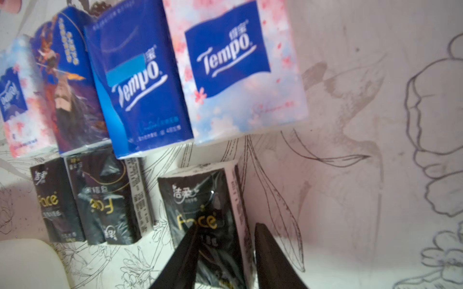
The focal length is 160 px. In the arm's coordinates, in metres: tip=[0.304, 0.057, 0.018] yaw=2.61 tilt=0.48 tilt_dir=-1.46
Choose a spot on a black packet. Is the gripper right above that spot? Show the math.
Black packet: at (200, 200)
Spot straight below the gripper: (228, 234)
Error right in the picture ~ -0.012 m
Error up in the picture ~ 0.023 m
Picture right, in the arm's axes = (cos(yaw), sin(yaw)) = (cos(2.61), sin(2.61)) = (-0.862, 0.507)
Picture up, in the arm's axes = (-sin(yaw), cos(yaw)) = (-0.507, -0.862)
Move = error right * picture right + error up * picture up = -0.012 * (-0.862, 0.507) + 0.023 * (-0.507, -0.862) = (-0.001, -0.026) m
New position = tip + move = (0.304, 0.057) + (-0.001, -0.026) = (0.303, 0.031) m
Length of the move = sqrt((-0.001)**2 + (-0.026)**2) = 0.026 m
Lined up (within 0.02 m)? 0.026 >= 0.02, so no
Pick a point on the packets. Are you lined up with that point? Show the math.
Packets: at (140, 83)
Spot straight below the gripper: (228, 234)
Error right in the picture ~ -0.039 m
Error up in the picture ~ 0.079 m
Picture right, in the arm's axes = (cos(yaw), sin(yaw)) = (cos(2.61), sin(2.61)) = (-0.862, 0.507)
Picture up, in the arm's axes = (-sin(yaw), cos(yaw)) = (-0.507, -0.862)
Move = error right * picture right + error up * picture up = -0.039 * (-0.862, 0.507) + 0.079 * (-0.507, -0.862) = (-0.006, -0.088) m
New position = tip + move = (0.304, 0.057) + (-0.006, -0.088) = (0.298, -0.031) m
Length of the move = sqrt((-0.006)**2 + (-0.088)**2) = 0.088 m
Lined up (within 0.02 m)? 0.088 >= 0.02, so no
